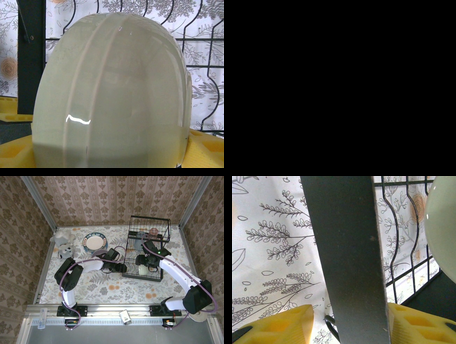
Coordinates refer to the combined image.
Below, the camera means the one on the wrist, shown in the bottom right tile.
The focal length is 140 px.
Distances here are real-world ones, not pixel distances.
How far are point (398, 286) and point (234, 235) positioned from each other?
0.18 meters

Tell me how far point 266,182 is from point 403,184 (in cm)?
15.0

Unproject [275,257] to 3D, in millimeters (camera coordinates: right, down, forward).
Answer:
(-49, -2, 95)

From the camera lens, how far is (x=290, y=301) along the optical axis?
0.10m

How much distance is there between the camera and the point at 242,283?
86mm

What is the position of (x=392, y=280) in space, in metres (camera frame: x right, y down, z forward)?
(0.061, 0.026, 0.177)

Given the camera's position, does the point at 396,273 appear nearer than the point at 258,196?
No

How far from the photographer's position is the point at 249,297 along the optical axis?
0.292 ft

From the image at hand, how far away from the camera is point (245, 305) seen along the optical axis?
88mm

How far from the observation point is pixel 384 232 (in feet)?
0.51

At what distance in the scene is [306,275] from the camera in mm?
109

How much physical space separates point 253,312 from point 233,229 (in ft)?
0.18

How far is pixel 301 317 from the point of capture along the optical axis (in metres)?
0.07

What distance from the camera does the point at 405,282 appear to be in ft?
0.64

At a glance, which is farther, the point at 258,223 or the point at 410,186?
the point at 410,186

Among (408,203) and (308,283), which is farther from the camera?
(408,203)

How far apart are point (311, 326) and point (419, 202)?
20.4cm

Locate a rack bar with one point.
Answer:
[347,256]
